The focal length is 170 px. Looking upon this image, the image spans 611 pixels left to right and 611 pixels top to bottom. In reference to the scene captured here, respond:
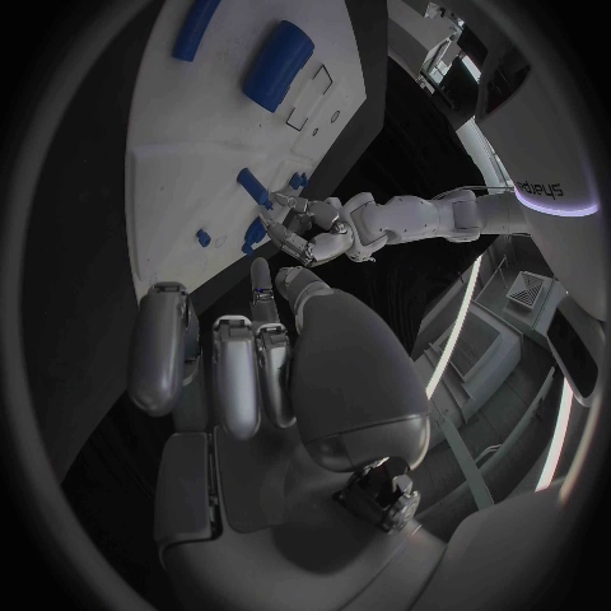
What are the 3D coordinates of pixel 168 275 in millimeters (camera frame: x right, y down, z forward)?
(-160, -28, 169)

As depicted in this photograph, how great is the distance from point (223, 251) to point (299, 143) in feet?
0.611

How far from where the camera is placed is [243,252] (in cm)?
34.0

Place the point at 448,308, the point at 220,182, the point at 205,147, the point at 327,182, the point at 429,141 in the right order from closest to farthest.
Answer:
the point at 205,147 < the point at 220,182 < the point at 327,182 < the point at 429,141 < the point at 448,308

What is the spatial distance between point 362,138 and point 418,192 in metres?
1.158

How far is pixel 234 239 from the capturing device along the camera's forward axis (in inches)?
10.81

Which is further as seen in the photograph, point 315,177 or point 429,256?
point 429,256

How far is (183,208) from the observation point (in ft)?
0.409

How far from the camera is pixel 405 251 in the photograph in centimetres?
128.4

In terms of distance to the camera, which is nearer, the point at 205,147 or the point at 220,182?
the point at 205,147

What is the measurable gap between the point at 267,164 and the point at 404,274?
1558mm

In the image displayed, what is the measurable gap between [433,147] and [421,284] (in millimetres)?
1005

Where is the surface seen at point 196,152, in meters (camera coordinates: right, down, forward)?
(-0.081, -0.095, 0.098)

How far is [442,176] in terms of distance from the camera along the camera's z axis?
1.003 m

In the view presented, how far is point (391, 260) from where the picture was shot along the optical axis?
1325 mm

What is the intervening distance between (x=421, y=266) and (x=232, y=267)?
5.188 feet

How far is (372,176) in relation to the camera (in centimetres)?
115.0

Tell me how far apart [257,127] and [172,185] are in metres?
0.102

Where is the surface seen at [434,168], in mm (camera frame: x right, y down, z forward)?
(1108, -909, 999)

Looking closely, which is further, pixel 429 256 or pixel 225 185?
pixel 429 256

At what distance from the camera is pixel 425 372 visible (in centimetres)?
245.4

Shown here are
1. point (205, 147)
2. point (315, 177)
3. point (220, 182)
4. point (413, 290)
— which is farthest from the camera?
point (413, 290)

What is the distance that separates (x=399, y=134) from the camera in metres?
0.968
